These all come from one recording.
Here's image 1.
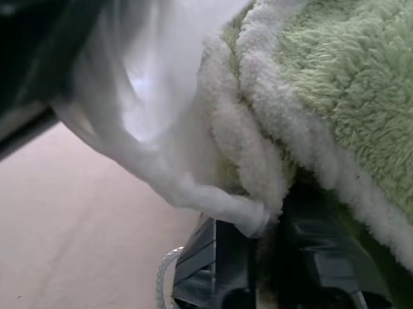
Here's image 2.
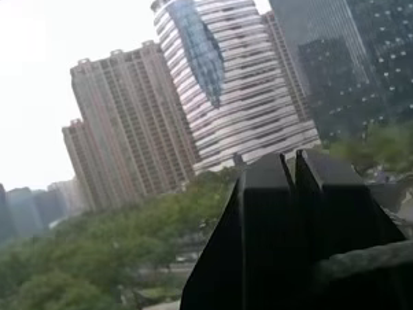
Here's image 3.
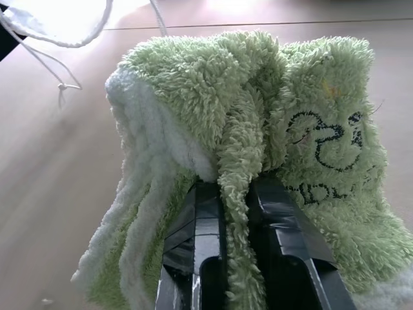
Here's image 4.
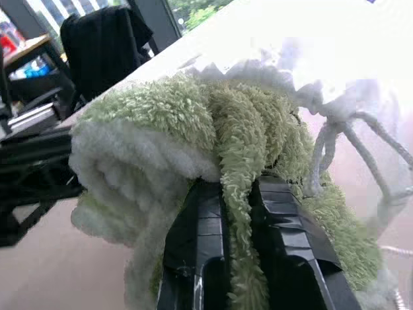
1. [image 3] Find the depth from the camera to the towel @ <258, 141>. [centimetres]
~8.1 centimeters.
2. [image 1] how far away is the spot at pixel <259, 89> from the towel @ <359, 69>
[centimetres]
~2.0 centimeters.
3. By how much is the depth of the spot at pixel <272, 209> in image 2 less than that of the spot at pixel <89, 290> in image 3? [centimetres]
2.5 centimeters.
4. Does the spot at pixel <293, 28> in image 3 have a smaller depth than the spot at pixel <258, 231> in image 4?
Nope.
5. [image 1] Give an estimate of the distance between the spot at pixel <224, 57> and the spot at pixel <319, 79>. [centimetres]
~2.1 centimeters.
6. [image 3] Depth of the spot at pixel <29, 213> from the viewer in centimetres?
~25.4 centimeters.
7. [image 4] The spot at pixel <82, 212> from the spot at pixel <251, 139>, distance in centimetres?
~7.4 centimeters.
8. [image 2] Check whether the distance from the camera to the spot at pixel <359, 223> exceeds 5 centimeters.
Yep.
